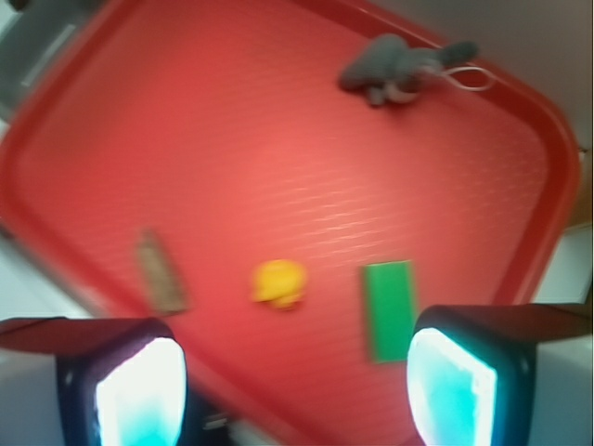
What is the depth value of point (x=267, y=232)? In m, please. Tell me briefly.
It's roughly 0.221 m from the lens.
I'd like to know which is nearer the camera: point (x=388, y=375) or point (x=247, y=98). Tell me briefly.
Point (x=388, y=375).
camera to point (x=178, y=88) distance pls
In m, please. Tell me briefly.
0.238 m from the camera.
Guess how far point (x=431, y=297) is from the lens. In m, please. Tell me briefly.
About 0.212 m.
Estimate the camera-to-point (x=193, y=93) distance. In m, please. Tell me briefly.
0.238 m, roughly.
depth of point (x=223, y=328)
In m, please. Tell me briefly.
About 0.209 m.
